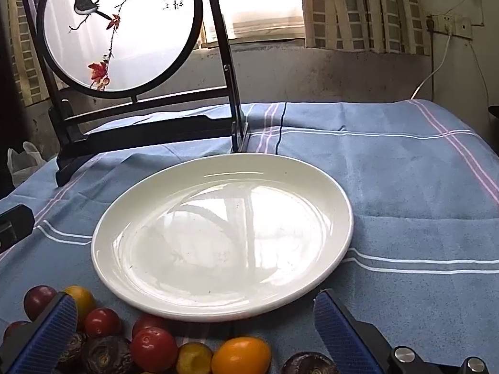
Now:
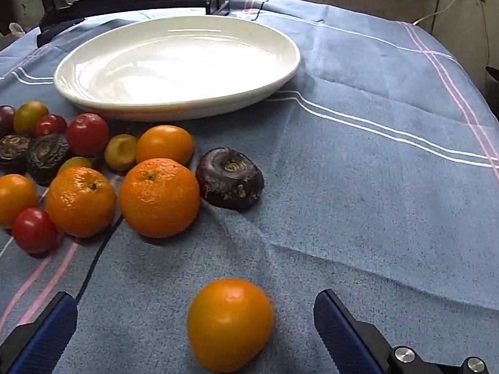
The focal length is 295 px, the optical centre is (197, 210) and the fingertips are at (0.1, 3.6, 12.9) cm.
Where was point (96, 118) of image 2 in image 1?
[161, 333]
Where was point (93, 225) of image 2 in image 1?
out of view
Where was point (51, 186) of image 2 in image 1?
out of view
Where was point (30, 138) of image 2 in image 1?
[81, 335]
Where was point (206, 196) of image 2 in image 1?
out of view
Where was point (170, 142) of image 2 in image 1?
[248, 360]
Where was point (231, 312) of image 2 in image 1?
out of view
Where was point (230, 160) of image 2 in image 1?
[312, 368]
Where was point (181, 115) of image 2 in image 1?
[246, 313]
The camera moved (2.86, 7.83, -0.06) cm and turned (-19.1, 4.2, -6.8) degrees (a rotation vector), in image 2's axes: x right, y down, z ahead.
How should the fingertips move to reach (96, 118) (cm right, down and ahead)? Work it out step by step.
Same point in image 1: (161, 333)
Lens distortion: too large to triangulate
Depth by eye ~ 18.9 cm
Right of the camera ~ -6.9 cm
Down from the camera ~ -6.4 cm
Offset = (right, down, depth) - fingertips = (-6.9, -6.4, 18.9) - (0.1, 3.6, 12.9) = (-7.0, -10.0, 6.0) cm
Between the fingers? no
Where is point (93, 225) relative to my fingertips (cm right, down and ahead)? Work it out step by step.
Same point in image 1: out of view, so can't triangulate
Depth by eye ~ 16.0 cm
Right of the camera ~ -5.9 cm
Down from the camera ~ 0.8 cm
Offset = (right, down, depth) - fingertips = (-5.9, 0.8, 16.0) - (0.1, 3.6, 12.9) = (-6.0, -2.8, 3.1) cm
Between the fingers? no
